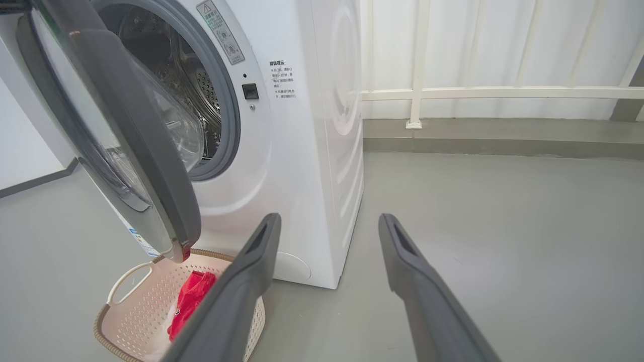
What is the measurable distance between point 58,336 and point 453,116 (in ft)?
5.532

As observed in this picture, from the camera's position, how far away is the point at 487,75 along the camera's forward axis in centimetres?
104.7

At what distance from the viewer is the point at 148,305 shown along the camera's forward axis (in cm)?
55.8

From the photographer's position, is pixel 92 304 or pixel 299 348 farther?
pixel 92 304

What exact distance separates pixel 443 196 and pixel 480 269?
0.320 m

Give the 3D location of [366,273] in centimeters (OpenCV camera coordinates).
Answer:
(11.8, 19.0, 64.5)

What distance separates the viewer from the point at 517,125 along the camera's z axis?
109.3cm

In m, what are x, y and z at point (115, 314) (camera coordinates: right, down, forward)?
(-0.422, 0.233, 0.491)

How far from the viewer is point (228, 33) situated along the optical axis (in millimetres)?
325

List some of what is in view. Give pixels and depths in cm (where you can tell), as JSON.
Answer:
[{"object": "door", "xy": [131, 125]}, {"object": "white railing", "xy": [478, 93], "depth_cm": 106.7}, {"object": "basket", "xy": [146, 301], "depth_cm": 55.4}]

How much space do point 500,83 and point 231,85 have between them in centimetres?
119.8

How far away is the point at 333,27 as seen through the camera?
1.326ft

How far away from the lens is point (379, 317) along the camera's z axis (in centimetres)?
54.6

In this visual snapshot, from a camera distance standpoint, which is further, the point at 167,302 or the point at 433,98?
the point at 433,98

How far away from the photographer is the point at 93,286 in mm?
720

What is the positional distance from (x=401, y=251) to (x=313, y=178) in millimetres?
325

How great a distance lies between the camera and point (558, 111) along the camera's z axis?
1.074 metres

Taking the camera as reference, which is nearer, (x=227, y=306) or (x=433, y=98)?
(x=227, y=306)
